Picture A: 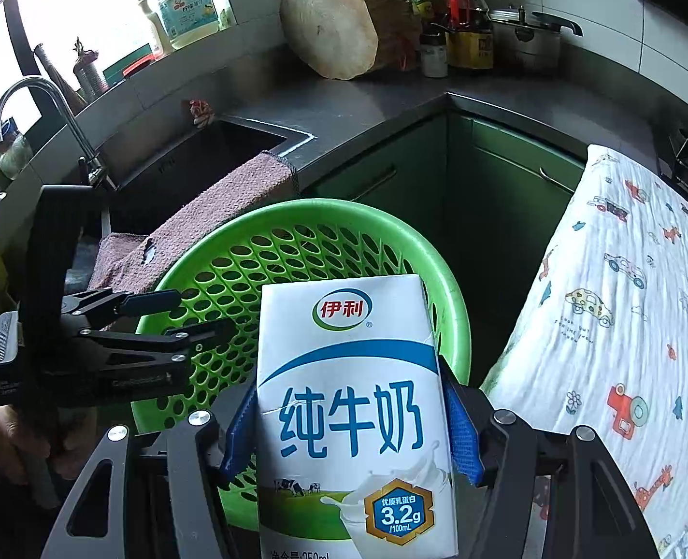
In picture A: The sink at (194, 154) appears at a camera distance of 60 cm.
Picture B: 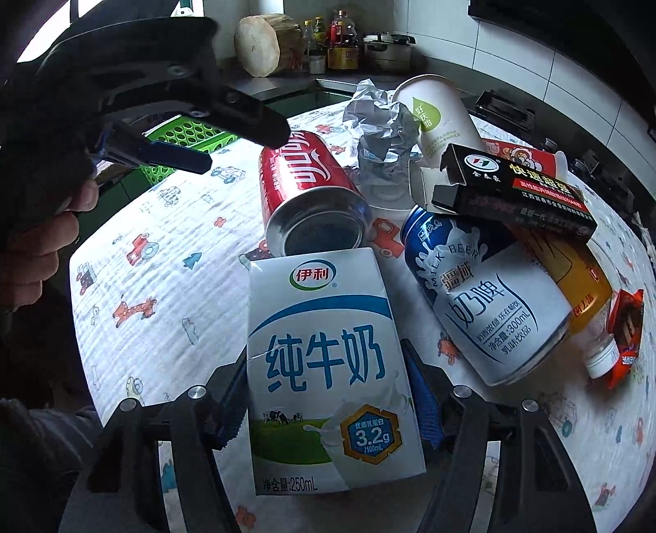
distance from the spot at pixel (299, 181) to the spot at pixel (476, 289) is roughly 11 cm
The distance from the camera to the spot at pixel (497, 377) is 9 cm.
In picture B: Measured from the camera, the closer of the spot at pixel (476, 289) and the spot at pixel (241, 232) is the spot at pixel (476, 289).
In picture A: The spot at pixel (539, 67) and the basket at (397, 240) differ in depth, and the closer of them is the basket at (397, 240).
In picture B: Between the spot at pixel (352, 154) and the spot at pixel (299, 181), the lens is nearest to the spot at pixel (299, 181).
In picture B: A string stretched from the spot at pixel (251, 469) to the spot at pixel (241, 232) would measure 17 cm.
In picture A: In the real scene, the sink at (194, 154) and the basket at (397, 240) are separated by 61 cm, point to point.
